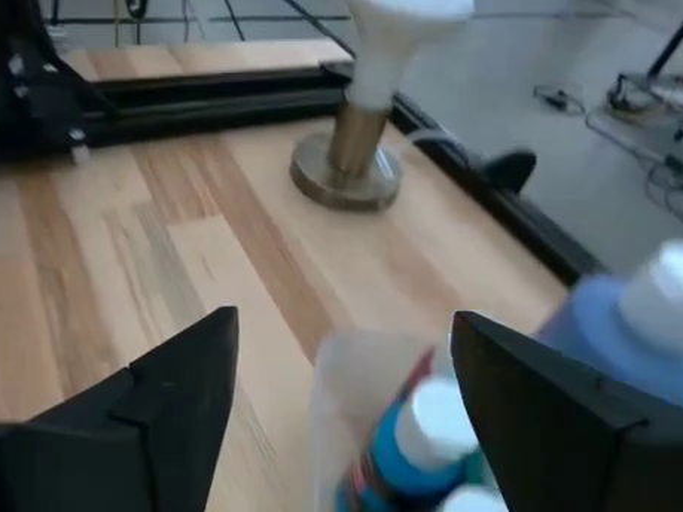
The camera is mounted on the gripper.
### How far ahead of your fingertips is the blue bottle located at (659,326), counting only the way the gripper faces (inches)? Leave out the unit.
1.4

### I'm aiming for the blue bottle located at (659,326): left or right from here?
right

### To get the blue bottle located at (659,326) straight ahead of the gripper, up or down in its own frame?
down

